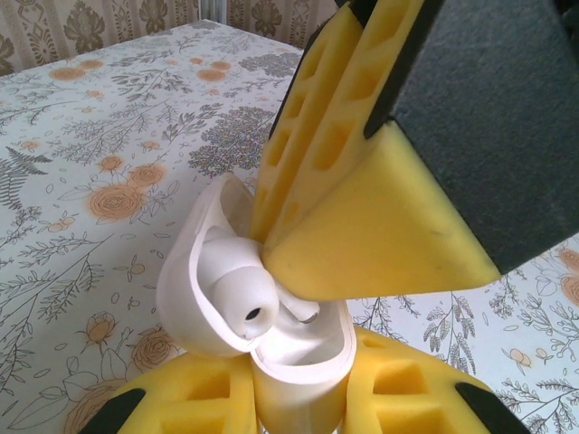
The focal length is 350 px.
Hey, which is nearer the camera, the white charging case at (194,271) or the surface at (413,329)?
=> white charging case at (194,271)
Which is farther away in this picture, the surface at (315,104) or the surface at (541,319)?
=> surface at (541,319)
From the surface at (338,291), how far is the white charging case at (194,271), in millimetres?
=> 28
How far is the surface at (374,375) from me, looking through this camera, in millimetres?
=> 65
